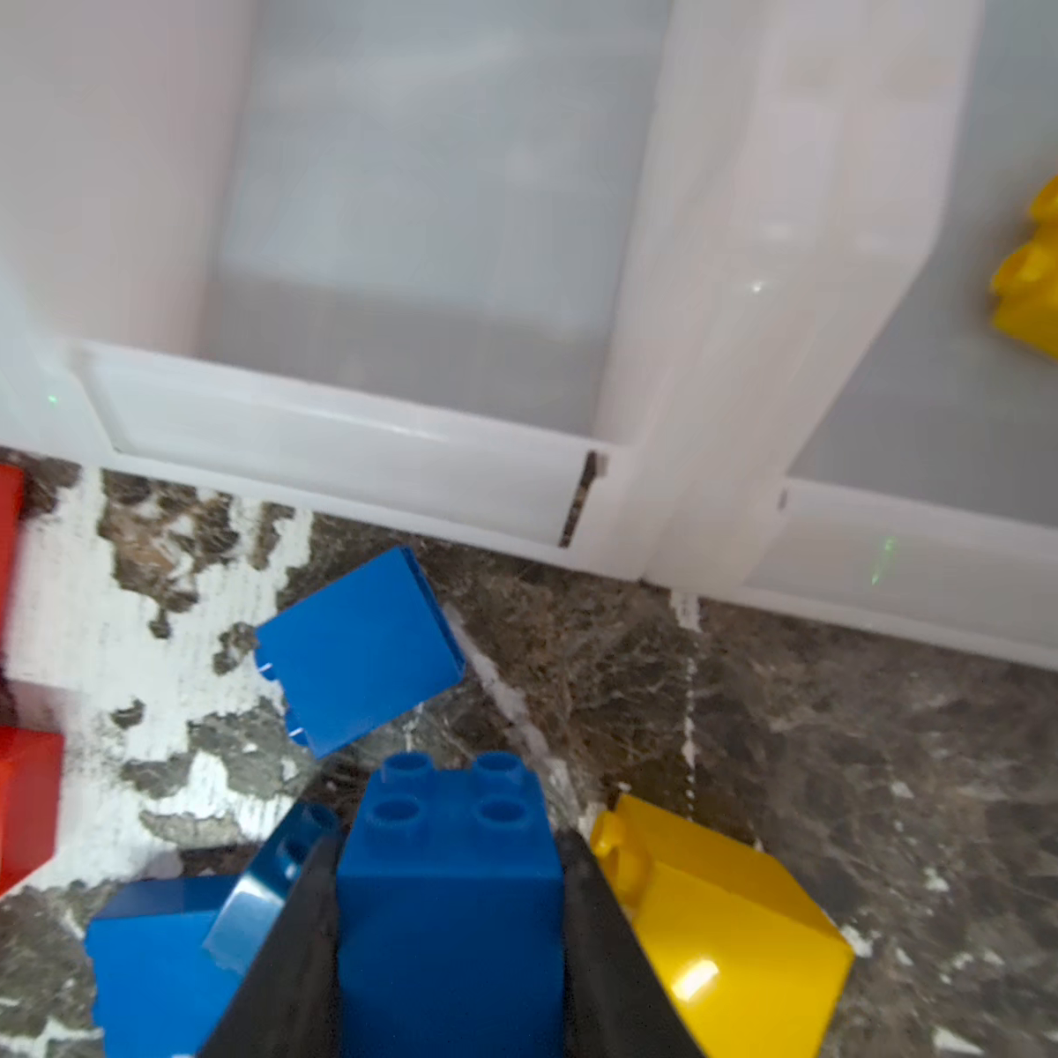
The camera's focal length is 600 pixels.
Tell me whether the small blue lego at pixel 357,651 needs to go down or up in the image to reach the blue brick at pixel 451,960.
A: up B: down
B
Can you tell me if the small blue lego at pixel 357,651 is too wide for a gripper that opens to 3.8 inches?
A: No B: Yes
A
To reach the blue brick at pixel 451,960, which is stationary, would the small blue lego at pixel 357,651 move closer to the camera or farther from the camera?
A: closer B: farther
A
